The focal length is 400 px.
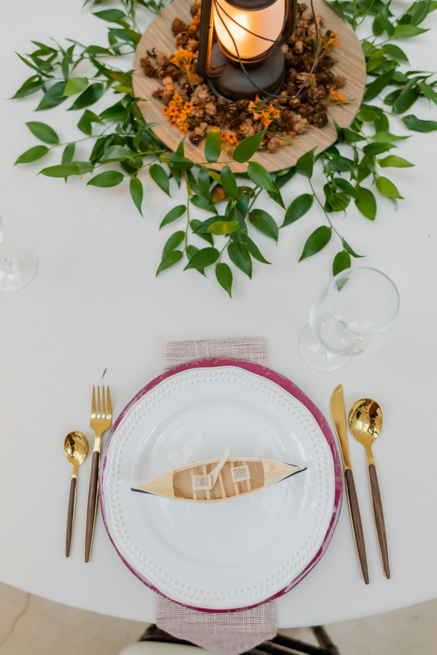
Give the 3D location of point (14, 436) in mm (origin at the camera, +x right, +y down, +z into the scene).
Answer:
(-295, 158, 580)

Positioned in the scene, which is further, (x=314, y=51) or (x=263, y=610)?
(x=314, y=51)

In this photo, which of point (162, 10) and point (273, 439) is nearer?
point (273, 439)

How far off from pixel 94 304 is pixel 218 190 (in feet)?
0.86

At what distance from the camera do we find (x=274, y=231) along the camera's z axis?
606mm

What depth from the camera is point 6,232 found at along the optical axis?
65 cm

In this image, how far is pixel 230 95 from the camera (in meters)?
0.61

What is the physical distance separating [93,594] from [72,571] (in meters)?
0.04

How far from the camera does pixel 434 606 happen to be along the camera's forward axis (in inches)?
45.3

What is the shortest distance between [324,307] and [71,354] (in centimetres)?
38

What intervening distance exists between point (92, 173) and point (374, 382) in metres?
0.56

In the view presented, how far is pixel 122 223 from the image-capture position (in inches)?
25.6

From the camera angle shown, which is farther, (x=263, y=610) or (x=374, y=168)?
(x=374, y=168)

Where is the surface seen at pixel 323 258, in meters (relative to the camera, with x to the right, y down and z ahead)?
(0.16, -0.11, 0.63)

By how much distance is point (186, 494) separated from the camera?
49 cm

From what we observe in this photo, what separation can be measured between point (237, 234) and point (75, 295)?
271 millimetres

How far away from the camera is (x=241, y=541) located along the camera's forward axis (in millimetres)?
515

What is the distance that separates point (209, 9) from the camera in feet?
1.66

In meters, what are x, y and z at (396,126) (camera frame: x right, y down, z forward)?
(0.30, -0.34, 0.67)

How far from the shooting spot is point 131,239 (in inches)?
25.3

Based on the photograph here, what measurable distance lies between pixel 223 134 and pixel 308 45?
0.20 m
